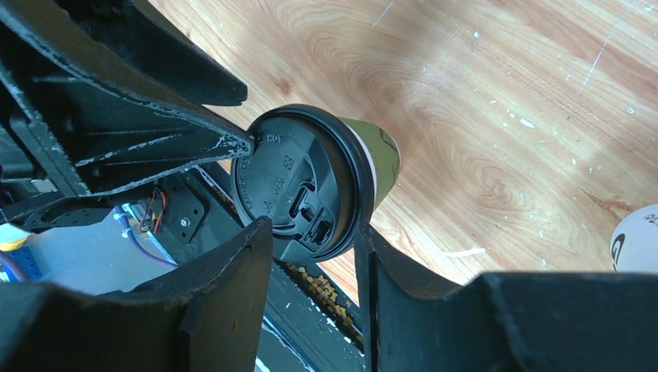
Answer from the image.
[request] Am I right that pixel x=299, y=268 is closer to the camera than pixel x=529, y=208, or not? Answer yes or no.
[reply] No.
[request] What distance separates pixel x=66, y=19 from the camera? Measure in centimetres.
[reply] Estimated at 10.7 cm.
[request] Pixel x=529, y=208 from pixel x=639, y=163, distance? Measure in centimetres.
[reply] My estimate is 6.6 cm.
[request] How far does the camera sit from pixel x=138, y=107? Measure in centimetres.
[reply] Approximately 14.0 cm.
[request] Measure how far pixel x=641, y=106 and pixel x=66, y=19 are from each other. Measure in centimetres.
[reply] Close to 28.9 cm.
